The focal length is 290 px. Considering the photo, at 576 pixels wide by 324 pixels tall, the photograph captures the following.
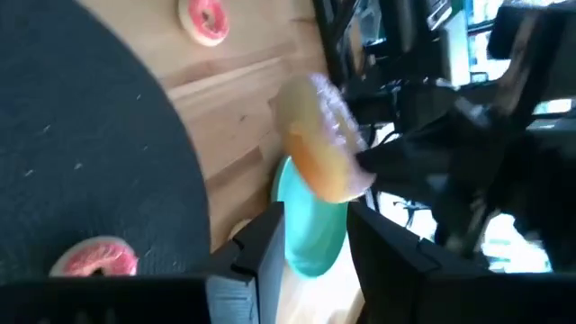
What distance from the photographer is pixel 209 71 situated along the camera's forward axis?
0.28 meters

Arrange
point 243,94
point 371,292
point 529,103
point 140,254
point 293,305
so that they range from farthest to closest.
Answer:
point 293,305 → point 243,94 → point 140,254 → point 529,103 → point 371,292

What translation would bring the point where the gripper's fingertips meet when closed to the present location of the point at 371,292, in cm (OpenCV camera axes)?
(1.2, 1.8, -2.7)

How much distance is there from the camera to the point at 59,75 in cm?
17.5

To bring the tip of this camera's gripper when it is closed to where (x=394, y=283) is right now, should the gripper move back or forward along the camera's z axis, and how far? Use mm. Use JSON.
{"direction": "back", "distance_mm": 42}

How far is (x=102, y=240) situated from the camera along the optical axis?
18.4 centimetres

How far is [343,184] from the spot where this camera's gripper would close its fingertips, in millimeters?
68

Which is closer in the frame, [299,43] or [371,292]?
[371,292]

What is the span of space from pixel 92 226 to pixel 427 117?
1.405ft

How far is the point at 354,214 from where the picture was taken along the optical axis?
0.308 feet

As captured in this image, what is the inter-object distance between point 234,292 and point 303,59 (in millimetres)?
424

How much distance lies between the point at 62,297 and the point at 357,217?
0.07 m

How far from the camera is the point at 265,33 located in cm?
36.0

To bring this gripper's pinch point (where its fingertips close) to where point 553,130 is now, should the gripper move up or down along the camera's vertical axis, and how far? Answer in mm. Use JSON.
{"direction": "up", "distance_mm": 36}

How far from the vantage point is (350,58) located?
0.55m

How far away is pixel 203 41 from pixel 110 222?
6.85 inches

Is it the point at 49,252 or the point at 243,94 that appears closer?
the point at 49,252

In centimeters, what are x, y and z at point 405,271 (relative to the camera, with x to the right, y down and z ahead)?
(2.4, 2.3, 6.3)

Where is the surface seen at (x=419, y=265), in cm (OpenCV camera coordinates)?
(2.6, 2.1, 6.0)

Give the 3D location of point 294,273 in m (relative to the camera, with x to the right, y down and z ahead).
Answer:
(0.003, 0.146, 0.386)

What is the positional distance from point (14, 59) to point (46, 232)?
0.10 metres

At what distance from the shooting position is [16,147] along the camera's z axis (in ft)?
0.52

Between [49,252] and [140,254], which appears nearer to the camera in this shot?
[49,252]

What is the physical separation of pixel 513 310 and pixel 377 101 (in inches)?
18.76

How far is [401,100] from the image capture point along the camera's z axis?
461mm

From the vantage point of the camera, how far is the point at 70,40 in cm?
18.1

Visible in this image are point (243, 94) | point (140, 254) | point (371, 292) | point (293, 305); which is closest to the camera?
point (371, 292)
